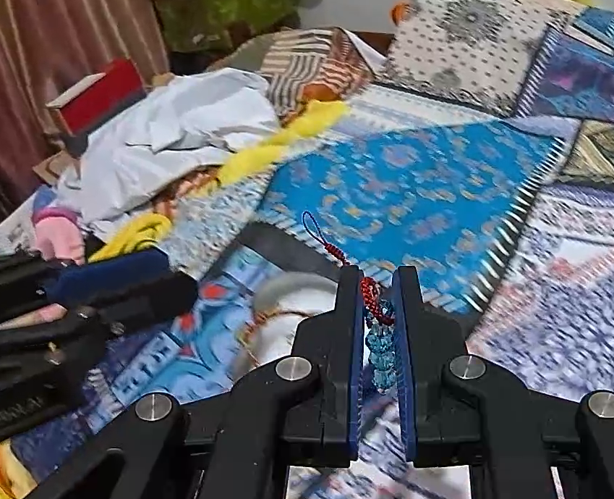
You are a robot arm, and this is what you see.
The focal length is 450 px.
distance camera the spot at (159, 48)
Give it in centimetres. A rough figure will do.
170 cm
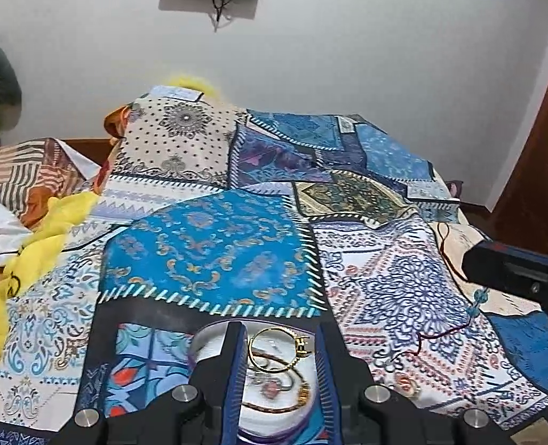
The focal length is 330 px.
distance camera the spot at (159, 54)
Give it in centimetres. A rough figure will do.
124 cm
